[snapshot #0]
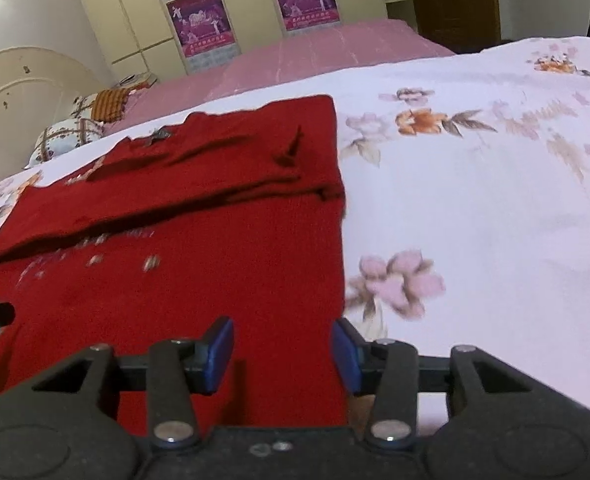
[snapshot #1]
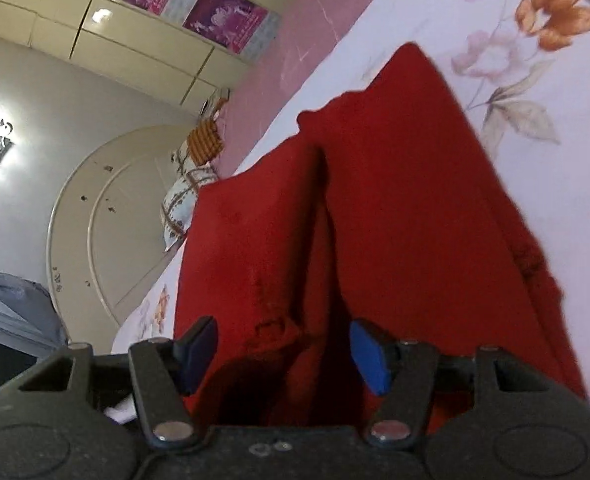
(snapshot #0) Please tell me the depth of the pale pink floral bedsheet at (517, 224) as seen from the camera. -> Estimated at 19 cm.
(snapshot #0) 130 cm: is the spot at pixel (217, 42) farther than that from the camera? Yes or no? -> yes
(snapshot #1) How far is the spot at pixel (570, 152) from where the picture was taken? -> I'd say 12 cm.
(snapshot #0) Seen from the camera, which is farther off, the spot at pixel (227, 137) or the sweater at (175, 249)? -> Farther: the spot at pixel (227, 137)
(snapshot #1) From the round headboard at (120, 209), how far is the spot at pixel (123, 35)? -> ~128 cm
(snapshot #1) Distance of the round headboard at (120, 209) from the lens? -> 166 cm, roughly.
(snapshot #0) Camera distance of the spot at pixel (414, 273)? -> About 19 cm from the camera.
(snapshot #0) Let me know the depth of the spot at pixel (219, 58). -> 239 cm from the camera.
